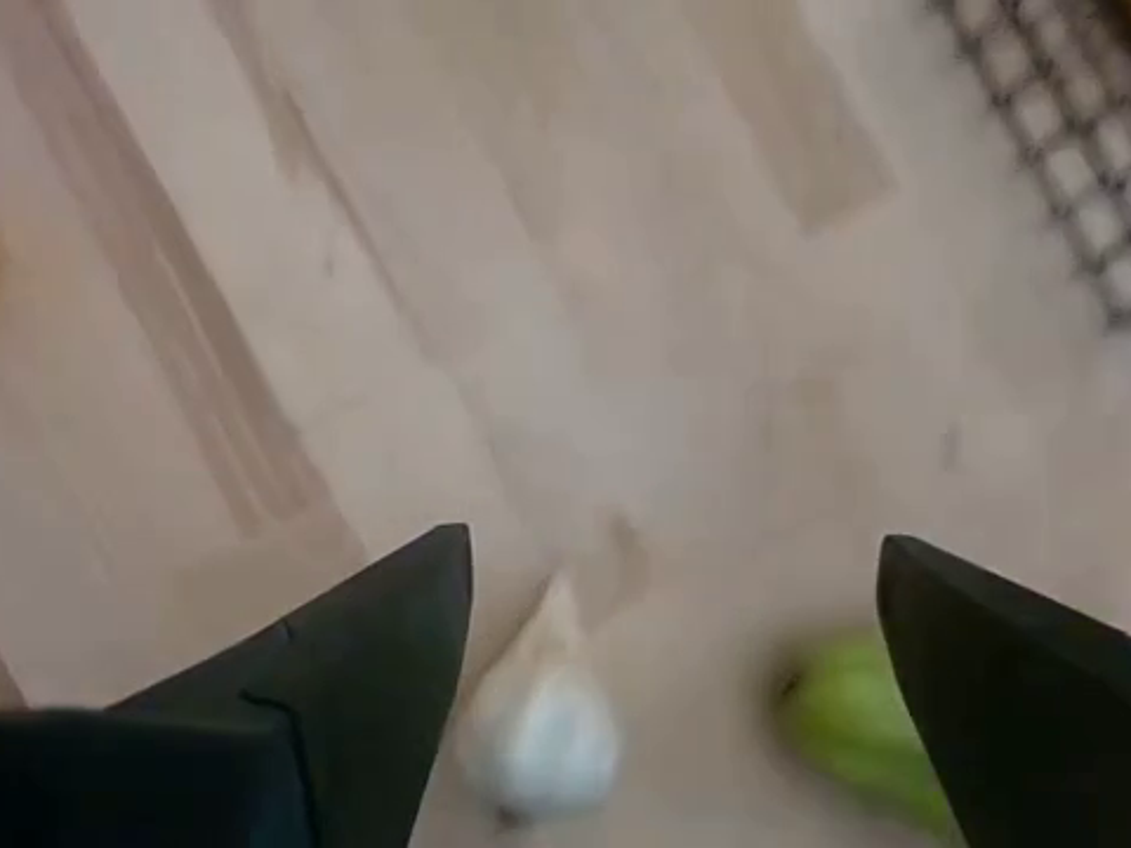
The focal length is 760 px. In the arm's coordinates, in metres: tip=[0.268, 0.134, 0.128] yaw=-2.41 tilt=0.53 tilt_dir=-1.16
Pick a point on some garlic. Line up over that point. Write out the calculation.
Garlic: at (540, 736)
Spot straight below the gripper: (566, 544)
Error right in the image ≈ -0.011 m
Error up in the image ≈ -0.051 m
Image right, in the arm's axes = (cos(yaw), sin(yaw)) = (cos(-2.41), sin(-2.41)) = (-0.744, -0.668)
Image up, in the arm's axes = (-sin(yaw), cos(yaw)) = (0.668, -0.744)
Move = error right × image right + error up × image up = -0.011 × (-0.744, -0.668) + (-0.051) × (0.668, -0.744) = (-0.026, 0.045) m
Target = tip + move = (0.268, 0.134) + (-0.026, 0.045) = (0.242, 0.179) m
Length of the move = √((-0.026)² + 0.045²) = 0.052 m
Already lined up (within 0.02 m)? 0.052 ≥ 0.02, so no
